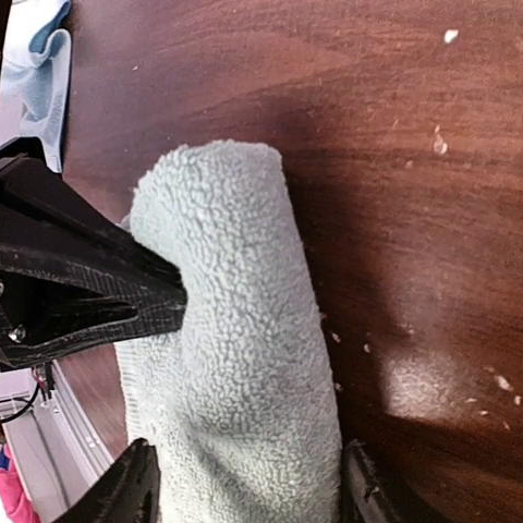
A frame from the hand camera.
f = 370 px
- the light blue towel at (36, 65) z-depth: 307 mm.
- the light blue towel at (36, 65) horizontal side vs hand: Left.
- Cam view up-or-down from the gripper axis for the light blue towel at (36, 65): Up.
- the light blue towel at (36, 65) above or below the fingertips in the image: Above.
